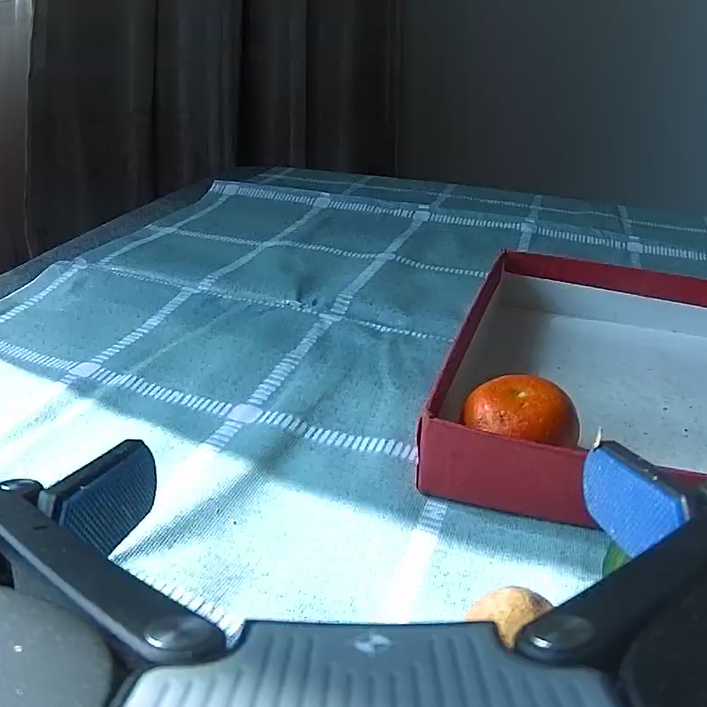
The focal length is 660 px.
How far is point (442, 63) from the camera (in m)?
1.291
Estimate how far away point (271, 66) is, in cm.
99.0
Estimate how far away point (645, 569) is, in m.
0.071
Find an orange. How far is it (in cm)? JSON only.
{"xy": [530, 409], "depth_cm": 22.6}
